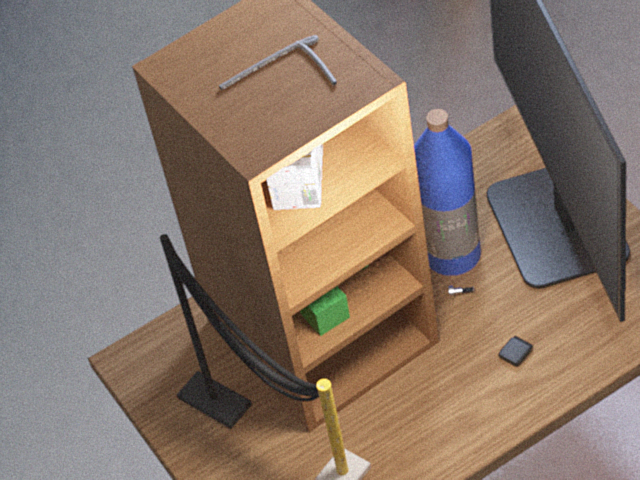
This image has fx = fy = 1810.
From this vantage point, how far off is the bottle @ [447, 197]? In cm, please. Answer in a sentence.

The camera sees the bottle @ [447, 197] at a depth of 262 centimeters.

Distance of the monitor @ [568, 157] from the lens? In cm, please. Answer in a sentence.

The distance from the camera to the monitor @ [568, 157] is 256 centimeters.

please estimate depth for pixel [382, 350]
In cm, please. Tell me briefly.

In camera coordinates, pixel [382, 350] has a depth of 268 centimeters.

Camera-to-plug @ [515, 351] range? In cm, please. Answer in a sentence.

The camera sees the plug @ [515, 351] at a depth of 265 centimeters.

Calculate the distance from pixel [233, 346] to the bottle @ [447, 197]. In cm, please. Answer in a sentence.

The bottle @ [447, 197] lies at a distance from pixel [233, 346] of about 40 centimeters.

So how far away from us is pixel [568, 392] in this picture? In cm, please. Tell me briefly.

The photo places pixel [568, 392] at a depth of 261 centimeters.

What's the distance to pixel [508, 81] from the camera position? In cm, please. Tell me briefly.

The camera sees pixel [508, 81] at a depth of 283 centimeters.

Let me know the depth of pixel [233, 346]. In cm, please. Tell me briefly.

The distance between the lens and pixel [233, 346] is 247 centimeters.

